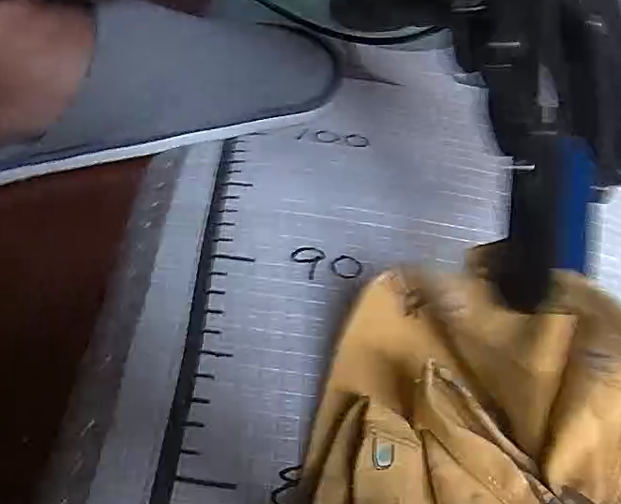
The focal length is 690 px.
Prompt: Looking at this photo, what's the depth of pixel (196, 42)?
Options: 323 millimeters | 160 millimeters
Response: 323 millimeters

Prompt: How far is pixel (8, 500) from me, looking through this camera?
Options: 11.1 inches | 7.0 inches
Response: 7.0 inches

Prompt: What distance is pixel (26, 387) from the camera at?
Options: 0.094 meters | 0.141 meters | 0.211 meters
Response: 0.211 meters

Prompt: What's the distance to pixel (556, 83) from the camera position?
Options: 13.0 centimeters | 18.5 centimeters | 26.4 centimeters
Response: 18.5 centimeters

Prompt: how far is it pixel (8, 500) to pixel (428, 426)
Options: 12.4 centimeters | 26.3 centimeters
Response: 12.4 centimeters

